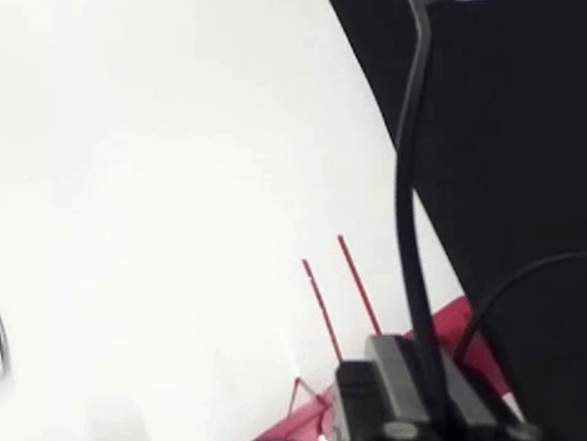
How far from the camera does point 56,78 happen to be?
0.548m

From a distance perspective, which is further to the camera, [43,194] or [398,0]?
[43,194]

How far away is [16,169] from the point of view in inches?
23.42

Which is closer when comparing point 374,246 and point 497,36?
point 497,36

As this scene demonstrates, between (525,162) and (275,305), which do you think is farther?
(275,305)

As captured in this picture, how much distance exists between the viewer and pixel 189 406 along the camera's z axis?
0.519m

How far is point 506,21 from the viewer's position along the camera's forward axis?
1.166 feet

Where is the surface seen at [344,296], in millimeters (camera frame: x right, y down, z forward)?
(24, 36, 430)

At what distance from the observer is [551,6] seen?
0.343m

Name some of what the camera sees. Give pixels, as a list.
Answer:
- black cable (406, 203)

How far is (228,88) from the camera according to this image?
457mm

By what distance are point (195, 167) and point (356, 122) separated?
0.352ft

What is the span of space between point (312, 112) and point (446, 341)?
121 mm

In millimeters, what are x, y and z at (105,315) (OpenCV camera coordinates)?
(-117, 59, 558)

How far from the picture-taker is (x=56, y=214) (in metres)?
0.573

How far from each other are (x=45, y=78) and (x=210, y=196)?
5.98 inches

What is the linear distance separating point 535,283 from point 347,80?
0.399ft

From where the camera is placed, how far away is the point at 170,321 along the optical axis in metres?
0.517
